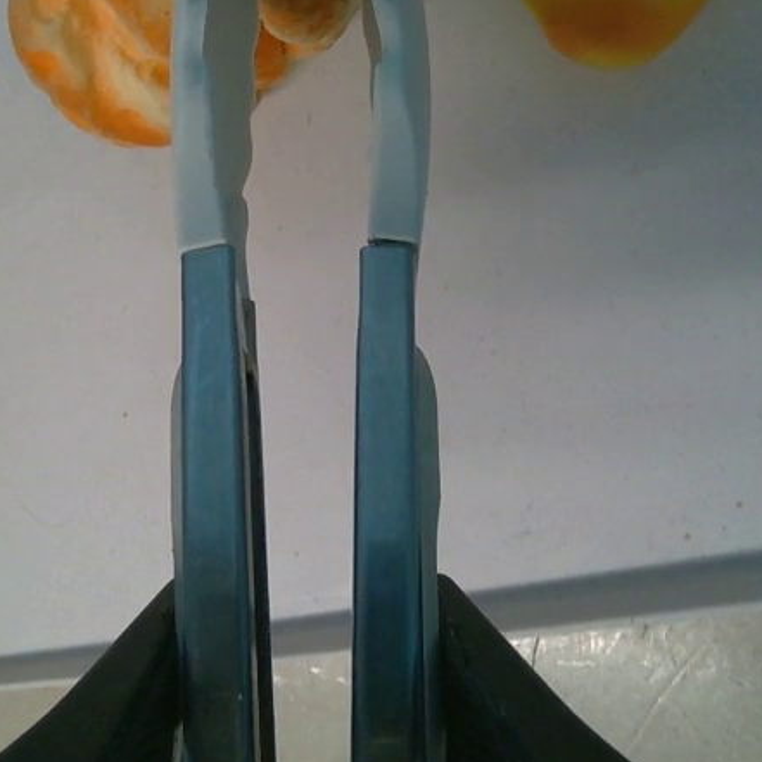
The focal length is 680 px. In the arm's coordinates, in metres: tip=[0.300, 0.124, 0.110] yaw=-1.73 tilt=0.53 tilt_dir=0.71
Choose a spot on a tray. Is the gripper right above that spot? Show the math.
Tray: at (635, 287)
Going straight down, the gripper lands at: (309, 610)
Offset right in the picture ≈ 0.041 m
Offset up in the picture ≈ 0.044 m
Picture right, in the arm's axes = (cos(yaw), sin(yaw)) = (cos(-1.73), sin(-1.73)) = (-0.159, -0.987)
Picture up, in the arm's axes = (-sin(yaw), cos(yaw)) = (0.987, -0.159)
Move = offset right · picture right + offset up · picture up = 0.041 · (-0.159, -0.987) + 0.044 · (0.987, -0.159) = (0.037, -0.047) m
Goal = tip + move = (0.300, 0.124) + (0.037, -0.047) = (0.337, 0.077) m
Distance to move = √(0.037² + (-0.047)²) = 0.060 m
Lined up (within 0.02 m)? 0.060 ≥ 0.02, so no
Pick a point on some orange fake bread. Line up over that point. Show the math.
Orange fake bread: at (88, 28)
Going straight down, the gripper lands at: (309, 610)
Offset right in the picture ≈ -0.073 m
Offset up in the picture ≈ 0.104 m
Picture right, in the arm's axes = (cos(yaw), sin(yaw)) = (cos(-1.73), sin(-1.73)) = (-0.159, -0.987)
Picture up, in the arm's axes = (-sin(yaw), cos(yaw)) = (0.987, -0.159)
Move = offset right · picture right + offset up · picture up = -0.073 · (-0.159, -0.987) + 0.104 · (0.987, -0.159) = (0.114, 0.056) m
Goal = tip + move = (0.300, 0.124) + (0.114, 0.056) = (0.414, 0.180) m
Distance to move = √(0.114² + 0.056²) = 0.127 m
Lined up before the move (within 0.02 m)? 0.127 ≥ 0.02, so no
